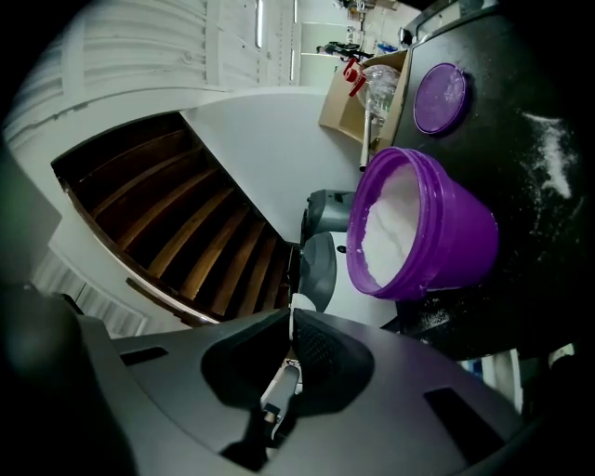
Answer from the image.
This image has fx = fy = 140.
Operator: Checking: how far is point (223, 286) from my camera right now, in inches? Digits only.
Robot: 43.5
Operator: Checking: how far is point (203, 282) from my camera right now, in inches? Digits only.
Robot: 35.3
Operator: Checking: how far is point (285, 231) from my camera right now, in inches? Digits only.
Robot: 73.9
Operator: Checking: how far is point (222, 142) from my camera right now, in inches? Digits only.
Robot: 45.5
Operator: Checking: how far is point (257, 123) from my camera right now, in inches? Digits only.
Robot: 40.8
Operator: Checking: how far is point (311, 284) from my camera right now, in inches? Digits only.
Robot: 18.7
